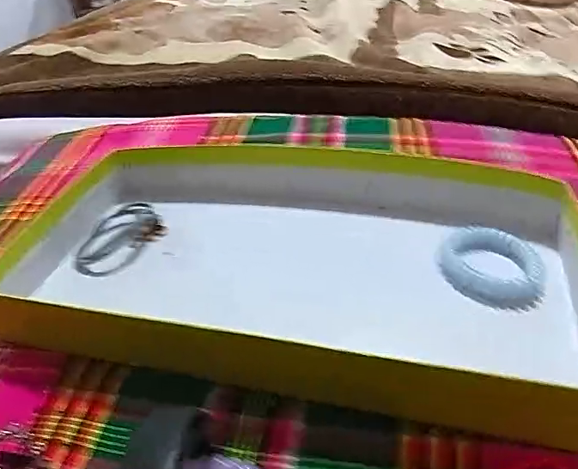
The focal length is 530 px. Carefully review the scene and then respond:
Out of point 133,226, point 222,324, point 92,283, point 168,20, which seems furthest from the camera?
point 168,20

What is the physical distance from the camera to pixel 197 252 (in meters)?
0.273

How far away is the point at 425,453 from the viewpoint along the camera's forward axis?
0.169 meters

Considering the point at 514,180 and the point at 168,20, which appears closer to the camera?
the point at 514,180

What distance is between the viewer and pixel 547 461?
0.162 m

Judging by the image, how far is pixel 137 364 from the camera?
0.207 metres

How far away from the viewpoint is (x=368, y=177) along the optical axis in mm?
296

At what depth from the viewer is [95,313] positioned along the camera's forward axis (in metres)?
0.191

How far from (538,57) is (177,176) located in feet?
2.799

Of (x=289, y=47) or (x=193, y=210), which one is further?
(x=289, y=47)

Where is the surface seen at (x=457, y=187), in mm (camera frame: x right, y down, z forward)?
(94, -29, 284)

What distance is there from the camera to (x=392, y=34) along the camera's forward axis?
38.63 inches

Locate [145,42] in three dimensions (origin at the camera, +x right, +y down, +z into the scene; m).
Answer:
(-0.232, -0.356, 0.892)

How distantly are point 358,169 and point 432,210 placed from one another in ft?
0.151

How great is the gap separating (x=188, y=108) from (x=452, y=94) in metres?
0.287

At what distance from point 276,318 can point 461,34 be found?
95.9 centimetres

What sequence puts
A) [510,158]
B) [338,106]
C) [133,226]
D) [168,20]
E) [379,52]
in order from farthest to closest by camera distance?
1. [168,20]
2. [379,52]
3. [338,106]
4. [510,158]
5. [133,226]

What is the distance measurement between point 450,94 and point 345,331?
1.262 feet

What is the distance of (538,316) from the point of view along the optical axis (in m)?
0.224

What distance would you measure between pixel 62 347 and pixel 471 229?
210mm

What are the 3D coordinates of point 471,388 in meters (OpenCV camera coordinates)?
(0.062, 0.046, 0.162)

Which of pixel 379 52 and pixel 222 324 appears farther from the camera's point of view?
pixel 379 52

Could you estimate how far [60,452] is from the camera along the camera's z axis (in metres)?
0.171
